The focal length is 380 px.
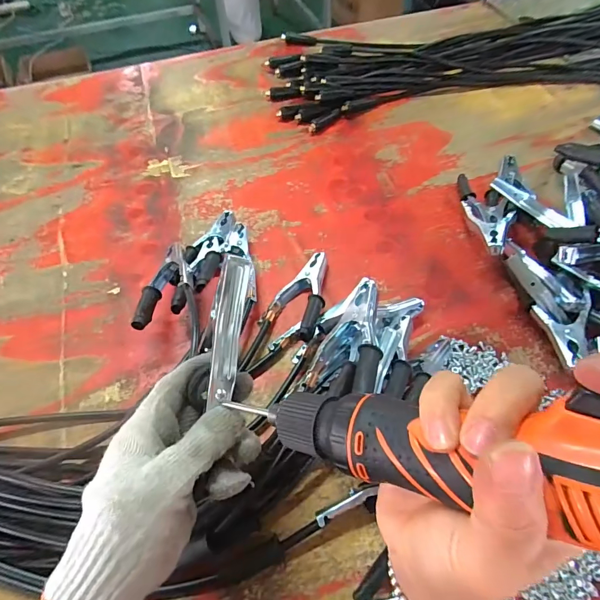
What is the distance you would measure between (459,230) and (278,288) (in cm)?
29.4

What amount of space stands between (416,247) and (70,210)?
1.886ft

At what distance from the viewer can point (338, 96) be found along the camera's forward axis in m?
0.734

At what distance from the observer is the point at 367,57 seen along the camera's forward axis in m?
0.825

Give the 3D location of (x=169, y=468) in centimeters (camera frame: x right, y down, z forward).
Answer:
(-7.7, 9.9, 22.3)

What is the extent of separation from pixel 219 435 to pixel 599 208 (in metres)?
0.475

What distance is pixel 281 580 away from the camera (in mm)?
350

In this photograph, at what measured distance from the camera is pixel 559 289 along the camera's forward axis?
0.453 m

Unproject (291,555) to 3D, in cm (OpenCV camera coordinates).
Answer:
(-0.8, 24.3, 36.1)

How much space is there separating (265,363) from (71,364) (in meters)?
0.249

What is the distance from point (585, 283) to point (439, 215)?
223 mm

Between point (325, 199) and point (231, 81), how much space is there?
43.9 cm

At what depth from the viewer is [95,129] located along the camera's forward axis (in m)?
0.770

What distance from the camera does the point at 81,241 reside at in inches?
23.75

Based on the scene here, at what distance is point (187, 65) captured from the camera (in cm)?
90.1

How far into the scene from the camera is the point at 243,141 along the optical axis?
2.369ft

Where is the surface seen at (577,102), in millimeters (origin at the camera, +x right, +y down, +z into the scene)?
(548, -390, 748)

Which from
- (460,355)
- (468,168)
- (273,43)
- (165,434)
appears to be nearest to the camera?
(165,434)

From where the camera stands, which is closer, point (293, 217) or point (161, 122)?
point (293, 217)

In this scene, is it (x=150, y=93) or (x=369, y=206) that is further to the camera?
(x=150, y=93)

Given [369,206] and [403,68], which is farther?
[403,68]

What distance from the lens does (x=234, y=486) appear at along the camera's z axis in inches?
9.29

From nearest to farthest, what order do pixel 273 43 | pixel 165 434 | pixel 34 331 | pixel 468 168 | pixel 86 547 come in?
1. pixel 86 547
2. pixel 165 434
3. pixel 34 331
4. pixel 468 168
5. pixel 273 43
